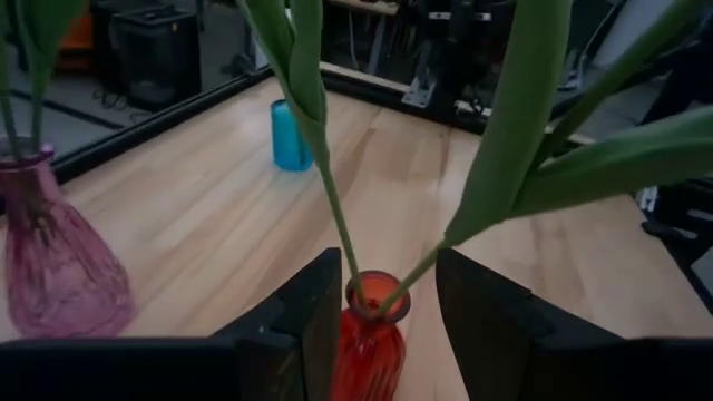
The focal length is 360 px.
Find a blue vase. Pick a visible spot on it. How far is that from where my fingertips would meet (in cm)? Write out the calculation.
Where the fingertips would meet: at (392, 266), depth: about 11.0 cm
Blue vase: at (291, 152), depth: about 47.2 cm
Ahead = object depth - fingertip depth = 47.2 - 11.0 = 36.2 cm
Right of the fingertips: about -9.8 cm
Down from the fingertips: about -8.6 cm
Distance = sqrt(ahead^2 + right^2 + down^2) = sqrt(36.2^2 + (-9.8)^2 + (-8.6)^2) = 38.5 cm
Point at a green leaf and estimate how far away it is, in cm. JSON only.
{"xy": [660, 154], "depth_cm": 8.1}
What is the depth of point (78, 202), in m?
0.37
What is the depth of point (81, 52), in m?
2.26
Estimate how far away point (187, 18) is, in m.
2.19
